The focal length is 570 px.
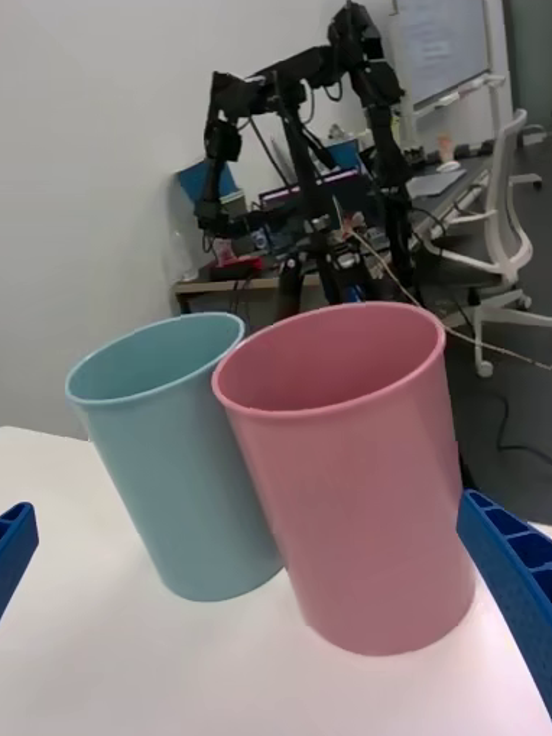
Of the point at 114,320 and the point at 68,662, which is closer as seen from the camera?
the point at 68,662

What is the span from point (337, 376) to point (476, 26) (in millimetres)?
4508

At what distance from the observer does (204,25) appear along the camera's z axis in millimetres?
2125

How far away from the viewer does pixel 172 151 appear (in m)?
2.024

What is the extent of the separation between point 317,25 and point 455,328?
64.96 inches

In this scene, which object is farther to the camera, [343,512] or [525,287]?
[525,287]

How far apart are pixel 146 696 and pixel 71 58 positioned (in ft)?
5.894

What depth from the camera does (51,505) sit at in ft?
2.405

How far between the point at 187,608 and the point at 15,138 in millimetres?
1491

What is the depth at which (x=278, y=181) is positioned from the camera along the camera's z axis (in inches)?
100.81

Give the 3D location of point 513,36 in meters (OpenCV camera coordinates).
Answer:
(2.504, -3.493, 5.955)

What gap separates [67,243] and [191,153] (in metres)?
0.670

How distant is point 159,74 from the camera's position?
1954 millimetres

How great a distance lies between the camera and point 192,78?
2088 mm

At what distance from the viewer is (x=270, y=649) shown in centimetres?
45.9

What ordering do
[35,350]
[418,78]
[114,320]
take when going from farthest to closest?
[418,78], [114,320], [35,350]

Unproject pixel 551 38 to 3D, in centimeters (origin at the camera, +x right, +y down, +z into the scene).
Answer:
(280.9, -337.0, 578.8)

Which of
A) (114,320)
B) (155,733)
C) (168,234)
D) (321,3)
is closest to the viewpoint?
(155,733)

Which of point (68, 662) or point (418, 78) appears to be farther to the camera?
point (418, 78)

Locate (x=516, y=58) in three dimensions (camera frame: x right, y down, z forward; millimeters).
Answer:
(2567, -3307, 6044)

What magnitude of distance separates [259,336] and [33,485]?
19.91 inches

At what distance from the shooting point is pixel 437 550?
40.0 cm

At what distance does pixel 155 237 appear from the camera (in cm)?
198.1
